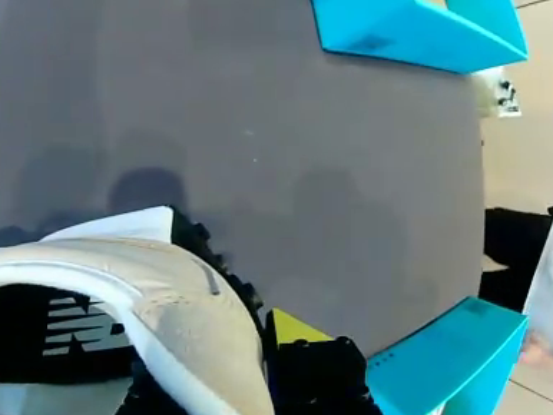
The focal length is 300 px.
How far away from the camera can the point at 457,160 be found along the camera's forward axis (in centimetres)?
41.9

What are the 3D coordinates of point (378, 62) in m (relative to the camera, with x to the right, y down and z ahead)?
(0.134, -0.183, 0.338)

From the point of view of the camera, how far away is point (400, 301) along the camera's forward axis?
1.290 ft

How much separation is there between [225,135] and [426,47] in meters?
0.260

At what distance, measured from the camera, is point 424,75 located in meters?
0.374

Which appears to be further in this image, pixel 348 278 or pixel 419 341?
pixel 419 341

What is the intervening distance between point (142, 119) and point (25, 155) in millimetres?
120

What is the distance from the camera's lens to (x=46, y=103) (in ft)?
0.665

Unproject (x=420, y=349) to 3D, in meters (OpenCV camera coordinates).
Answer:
(0.216, 0.210, 0.375)

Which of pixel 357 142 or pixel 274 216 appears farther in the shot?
pixel 357 142

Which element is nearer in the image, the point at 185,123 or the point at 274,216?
the point at 185,123

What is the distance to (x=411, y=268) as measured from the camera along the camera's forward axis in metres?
0.394

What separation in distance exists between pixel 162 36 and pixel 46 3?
14.0 cm

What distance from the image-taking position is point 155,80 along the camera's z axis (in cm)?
24.2

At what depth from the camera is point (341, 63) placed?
0.316m

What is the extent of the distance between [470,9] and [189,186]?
519 mm

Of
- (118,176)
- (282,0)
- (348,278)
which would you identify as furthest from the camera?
(348,278)

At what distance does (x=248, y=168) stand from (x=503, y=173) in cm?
179.3

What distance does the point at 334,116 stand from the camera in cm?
31.8

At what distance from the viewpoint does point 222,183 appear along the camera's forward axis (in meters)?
0.278

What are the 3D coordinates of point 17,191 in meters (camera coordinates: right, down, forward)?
(-0.234, -0.014, 0.200)

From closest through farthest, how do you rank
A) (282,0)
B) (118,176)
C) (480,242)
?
(118,176) → (282,0) → (480,242)

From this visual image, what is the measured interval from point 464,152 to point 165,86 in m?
0.454
